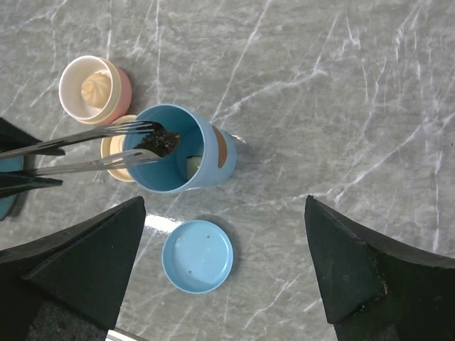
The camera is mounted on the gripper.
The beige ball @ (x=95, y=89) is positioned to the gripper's left.
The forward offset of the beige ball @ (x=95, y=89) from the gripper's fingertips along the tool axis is 321 millimetres.
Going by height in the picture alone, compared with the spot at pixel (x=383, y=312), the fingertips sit higher.
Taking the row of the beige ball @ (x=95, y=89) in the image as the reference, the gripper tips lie below it.
